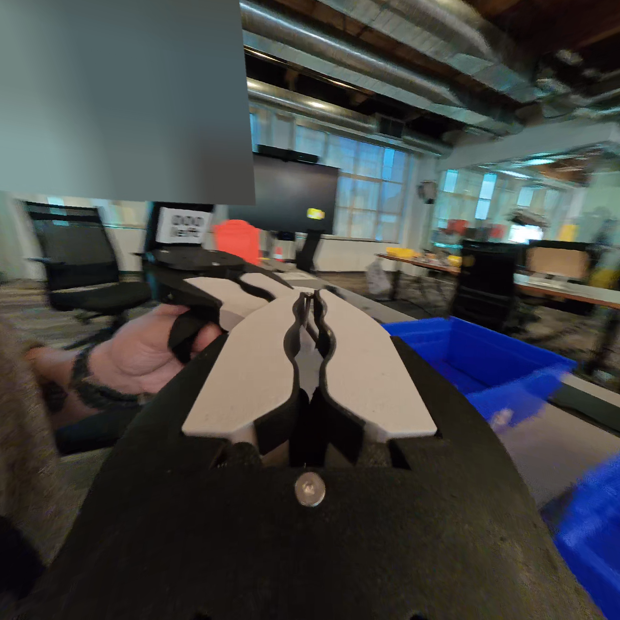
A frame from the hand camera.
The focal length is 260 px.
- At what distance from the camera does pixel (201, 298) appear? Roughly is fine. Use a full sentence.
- In this image, the depth of pixel (201, 298) is roughly 0.15 m.
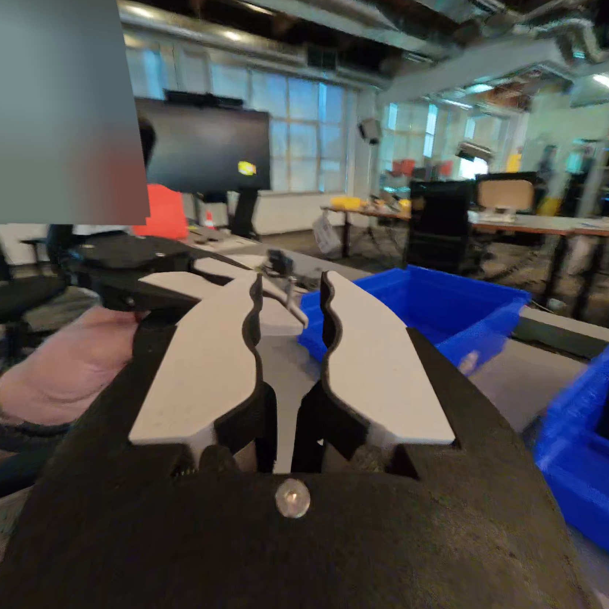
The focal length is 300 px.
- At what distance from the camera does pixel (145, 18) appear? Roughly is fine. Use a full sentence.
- In this image, the depth of pixel (145, 18) is roughly 3.15 m.
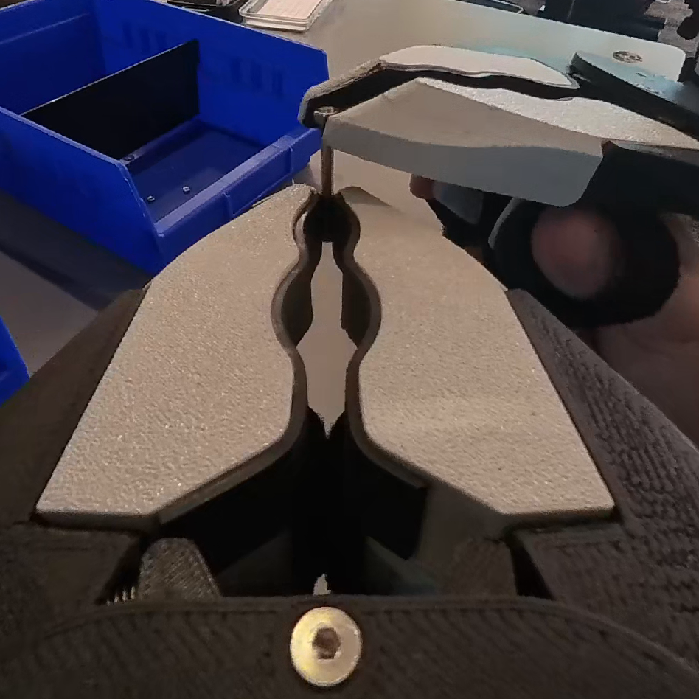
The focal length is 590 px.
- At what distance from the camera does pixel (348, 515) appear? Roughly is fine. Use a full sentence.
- In this image, the depth of pixel (348, 515) is roughly 0.31 m.
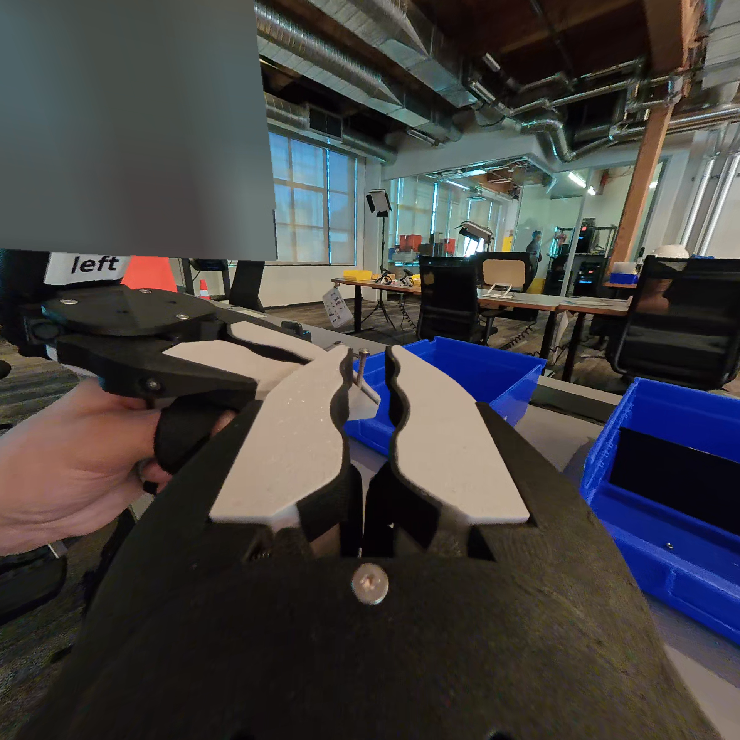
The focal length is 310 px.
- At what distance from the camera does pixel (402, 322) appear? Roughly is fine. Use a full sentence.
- In this image, the depth of pixel (402, 322) is roughly 4.85 m.
